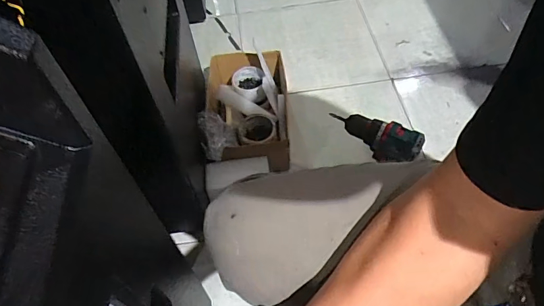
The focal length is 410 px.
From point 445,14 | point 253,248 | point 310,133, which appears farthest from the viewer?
point 445,14

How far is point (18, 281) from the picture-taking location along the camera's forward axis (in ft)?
0.903

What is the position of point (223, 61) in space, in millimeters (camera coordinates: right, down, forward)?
(-127, -241, 1064)

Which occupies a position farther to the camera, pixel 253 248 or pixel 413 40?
pixel 413 40

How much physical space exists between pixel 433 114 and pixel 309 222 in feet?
2.737

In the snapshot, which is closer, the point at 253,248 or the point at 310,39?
the point at 253,248

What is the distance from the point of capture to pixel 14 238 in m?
0.288

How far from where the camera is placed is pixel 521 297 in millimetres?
349

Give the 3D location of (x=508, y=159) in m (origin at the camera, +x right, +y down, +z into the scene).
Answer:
(0.175, 0.005, 0.301)

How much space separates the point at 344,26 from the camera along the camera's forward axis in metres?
1.296

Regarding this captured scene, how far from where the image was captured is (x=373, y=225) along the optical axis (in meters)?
0.335

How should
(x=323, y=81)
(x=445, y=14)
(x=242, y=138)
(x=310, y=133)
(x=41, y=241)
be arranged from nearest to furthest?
(x=41, y=241) → (x=242, y=138) → (x=310, y=133) → (x=323, y=81) → (x=445, y=14)

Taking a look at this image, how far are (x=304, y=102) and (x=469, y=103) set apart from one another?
43.5cm

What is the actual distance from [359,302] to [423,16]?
49.25 inches

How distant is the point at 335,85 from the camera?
1143 mm

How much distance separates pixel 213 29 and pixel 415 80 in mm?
643

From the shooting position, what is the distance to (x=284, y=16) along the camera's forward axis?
1.361 metres

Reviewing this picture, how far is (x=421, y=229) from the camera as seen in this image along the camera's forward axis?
0.303 metres

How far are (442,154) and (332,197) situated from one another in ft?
2.447

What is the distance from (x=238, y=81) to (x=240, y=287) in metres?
0.745

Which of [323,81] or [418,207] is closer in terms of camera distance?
[418,207]

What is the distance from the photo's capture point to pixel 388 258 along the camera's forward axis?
304 mm

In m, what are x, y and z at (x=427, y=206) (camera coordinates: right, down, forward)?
(0.118, 0.040, 0.307)
